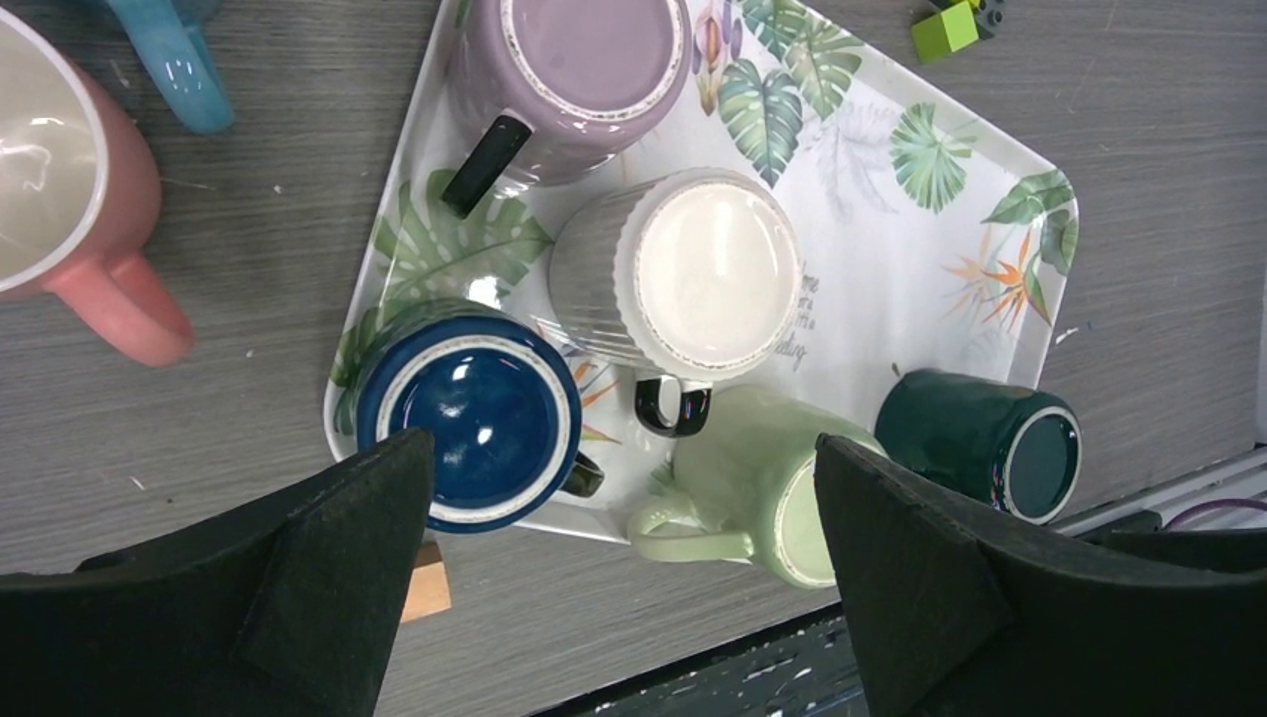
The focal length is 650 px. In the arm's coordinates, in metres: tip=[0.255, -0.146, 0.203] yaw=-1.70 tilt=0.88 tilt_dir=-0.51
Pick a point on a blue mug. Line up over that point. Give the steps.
Blue mug: pixel (463, 377)
Going straight down, the gripper lands at: (518, 392)
Gap right in the picture ~ -0.020 m
Gap up in the picture ~ 0.006 m
Picture right, in the arm's axes = (cos(yaw), sin(yaw)) = (cos(-1.70), sin(-1.70)) = (-0.129, -0.992)
Picture up, in the arm's axes = (-sin(yaw), cos(yaw)) = (0.992, -0.129)
Move = gap right * picture right + gap up * picture up = -0.020 * (-0.129, -0.992) + 0.006 * (0.992, -0.129) = (0.009, 0.019) m
Target = tip + move = (0.255, -0.146) + (0.009, 0.019) = (0.264, -0.127) m
Length of the move = sqrt(0.009**2 + 0.019**2) = 0.021 m
Lined up before moving (within 0.02 m)? 0.021 >= 0.02, so no
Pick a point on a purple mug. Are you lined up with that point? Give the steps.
Purple mug: pixel (570, 66)
Going straight down, the gripper lands at: (518, 392)
Gap right in the picture ~ 0.019 m
Gap up in the picture ~ 0.117 m
Picture right, in the arm's axes = (cos(yaw), sin(yaw)) = (cos(-1.70), sin(-1.70)) = (-0.129, -0.992)
Picture up, in the arm's axes = (-sin(yaw), cos(yaw)) = (0.992, -0.129)
Move = gap right * picture right + gap up * picture up = 0.019 * (-0.129, -0.992) + 0.117 * (0.992, -0.129) = (0.114, -0.034) m
Target = tip + move = (0.255, -0.146) + (0.114, -0.034) = (0.369, -0.180) m
Length of the move = sqrt(0.114**2 + (-0.034)**2) = 0.119 m
Lined up (within 0.02 m)? 0.119 >= 0.02, so no
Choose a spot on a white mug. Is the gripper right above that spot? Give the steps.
White mug: pixel (674, 262)
Going straight down, the gripper lands at: (518, 392)
Gap right in the picture ~ 0.056 m
Gap up in the picture ~ 0.049 m
Picture right, in the arm's axes = (cos(yaw), sin(yaw)) = (cos(-1.70), sin(-1.70)) = (-0.129, -0.992)
Picture up, in the arm's axes = (-sin(yaw), cos(yaw)) = (0.992, -0.129)
Move = gap right * picture right + gap up * picture up = 0.056 * (-0.129, -0.992) + 0.049 * (0.992, -0.129) = (0.041, -0.062) m
Target = tip + move = (0.255, -0.146) + (0.041, -0.062) = (0.296, -0.208) m
Length of the move = sqrt(0.041**2 + (-0.062)**2) = 0.074 m
Lined up (within 0.02 m)? 0.074 >= 0.02, so no
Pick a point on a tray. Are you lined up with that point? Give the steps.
Tray: pixel (930, 209)
Going straight down, the gripper lands at: (518, 392)
Gap right in the picture ~ 0.292 m
Gap up in the picture ~ 0.096 m
Picture right, in the arm's axes = (cos(yaw), sin(yaw)) = (cos(-1.70), sin(-1.70)) = (-0.129, -0.992)
Picture up, in the arm's axes = (-sin(yaw), cos(yaw)) = (0.992, -0.129)
Move = gap right * picture right + gap up * picture up = 0.292 * (-0.129, -0.992) + 0.096 * (0.992, -0.129) = (0.058, -0.302) m
Target = tip + move = (0.255, -0.146) + (0.058, -0.302) = (0.313, -0.448) m
Length of the move = sqrt(0.058**2 + (-0.302)**2) = 0.308 m
Lined up (within 0.02 m)? 0.308 >= 0.02, so no
